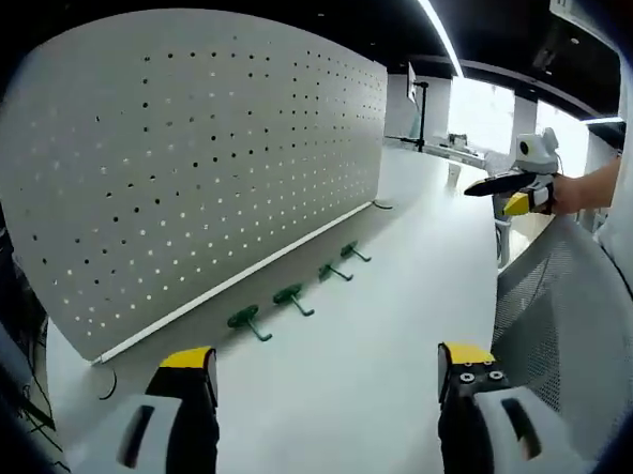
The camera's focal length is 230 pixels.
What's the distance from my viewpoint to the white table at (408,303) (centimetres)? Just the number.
28.5

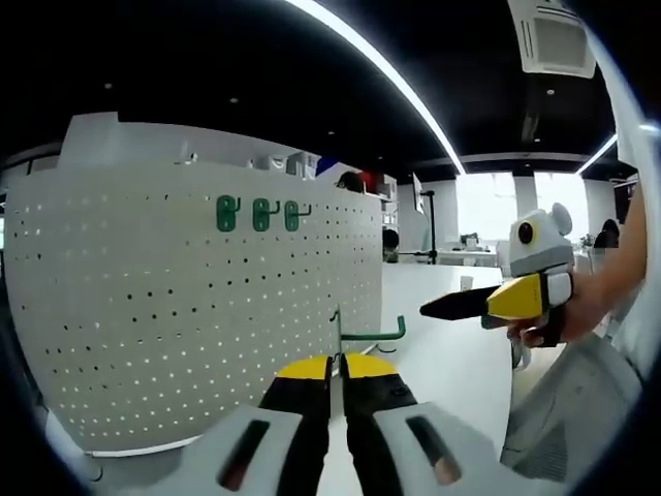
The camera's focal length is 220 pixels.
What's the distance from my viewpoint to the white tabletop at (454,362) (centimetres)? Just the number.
39.8

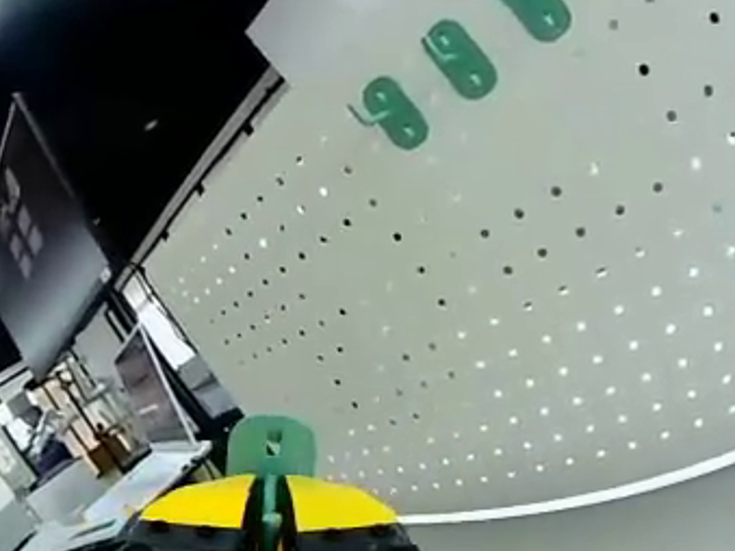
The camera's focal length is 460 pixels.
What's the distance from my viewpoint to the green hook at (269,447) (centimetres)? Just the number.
12.4

